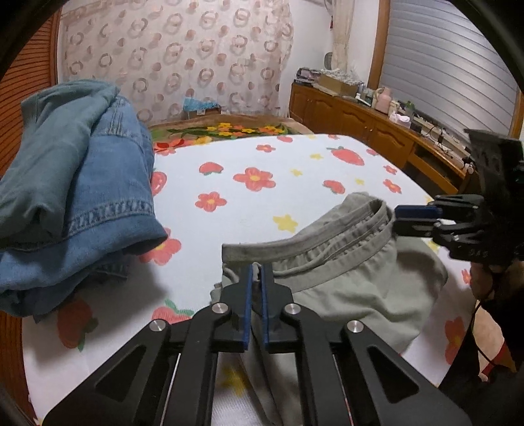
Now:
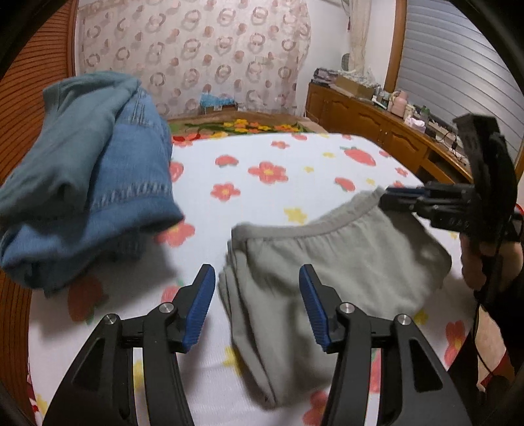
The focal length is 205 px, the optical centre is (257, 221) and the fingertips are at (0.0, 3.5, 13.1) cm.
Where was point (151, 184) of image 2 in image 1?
[130, 201]
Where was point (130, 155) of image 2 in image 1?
[108, 170]
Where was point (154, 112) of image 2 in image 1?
[133, 120]
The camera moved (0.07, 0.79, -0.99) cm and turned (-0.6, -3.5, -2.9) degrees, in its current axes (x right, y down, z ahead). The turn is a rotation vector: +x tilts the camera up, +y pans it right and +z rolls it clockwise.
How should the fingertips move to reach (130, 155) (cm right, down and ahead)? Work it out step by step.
Same point in image 1: (108, 170)
Lens distortion: too large to triangulate
Depth ≈ 12.0 cm
Right of the camera ≈ -9.1 cm
Down from the camera ≈ -4.7 cm
From the fingertips = (right, down, depth) - fingertips = (-9.1, -4.7, 12.0) - (0.0, 3.5, 13.1) = (-9.1, -8.2, -1.1) cm
Between the fingers? no
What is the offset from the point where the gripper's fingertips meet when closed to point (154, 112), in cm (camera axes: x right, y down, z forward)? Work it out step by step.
Same point in image 1: (133, 120)
Lens distortion: too large to triangulate
Depth ≈ 17.0 cm
Right of the camera ≈ -10.7 cm
Down from the camera ≈ -11.3 cm
From the fingertips = (right, down, depth) - fingertips = (-10.7, -11.3, 17.0) - (0.0, 3.5, 13.1) = (-10.7, -14.8, 3.9) cm
Between the fingers? no
